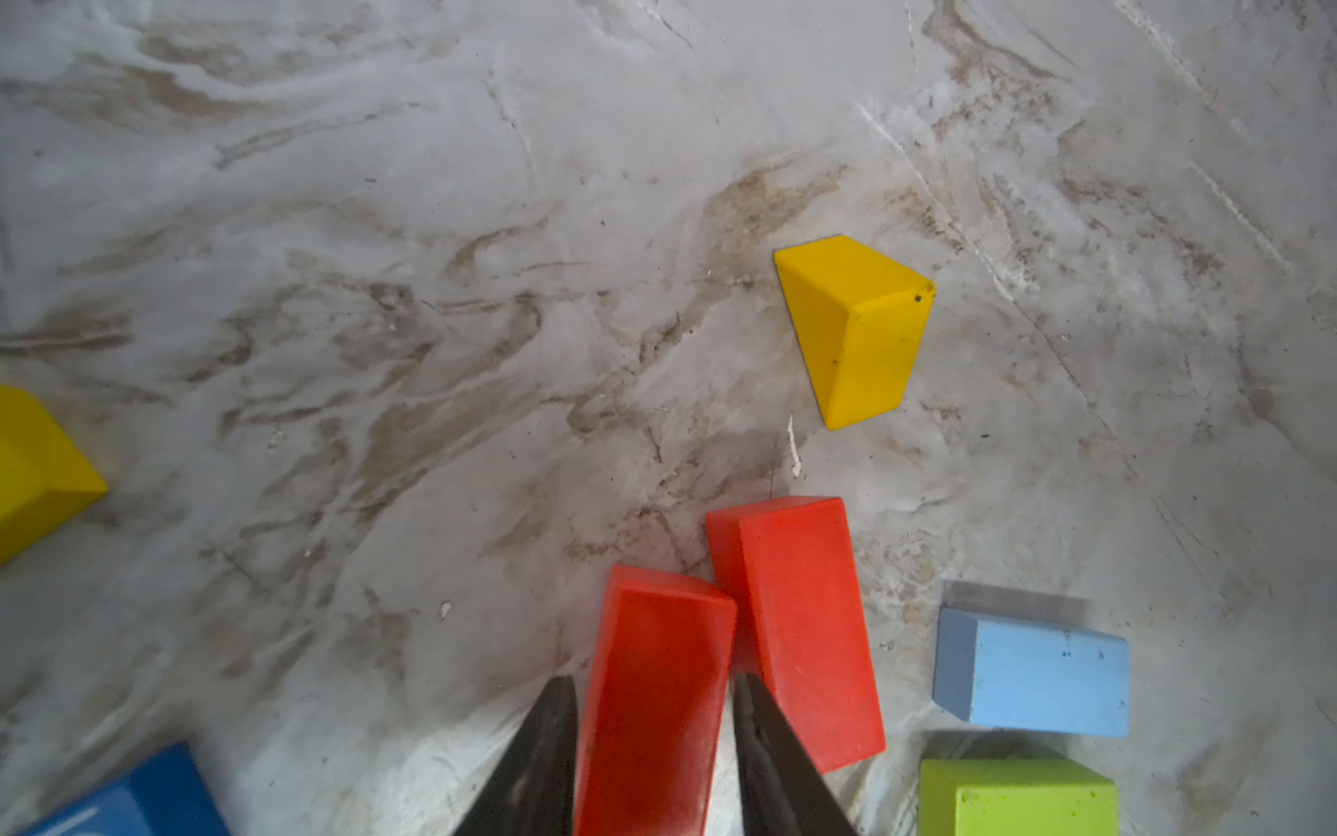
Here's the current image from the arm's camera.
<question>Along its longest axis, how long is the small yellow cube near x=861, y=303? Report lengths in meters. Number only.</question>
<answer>0.056</answer>
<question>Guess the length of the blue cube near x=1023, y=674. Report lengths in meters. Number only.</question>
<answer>0.064</answer>
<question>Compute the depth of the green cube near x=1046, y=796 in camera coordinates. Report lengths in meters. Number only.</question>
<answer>0.145</answer>
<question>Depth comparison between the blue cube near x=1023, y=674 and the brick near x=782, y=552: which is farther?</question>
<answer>blue cube</answer>
